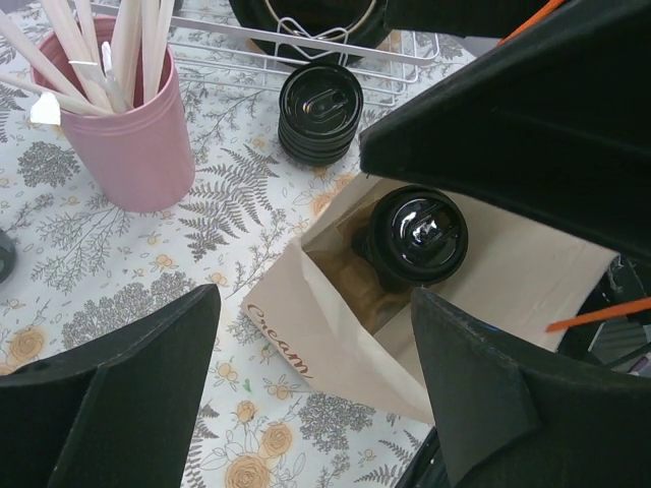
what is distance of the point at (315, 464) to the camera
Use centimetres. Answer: ~37 cm.
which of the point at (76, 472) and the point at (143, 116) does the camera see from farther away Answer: The point at (143, 116).
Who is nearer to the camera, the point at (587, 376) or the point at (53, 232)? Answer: The point at (587, 376).
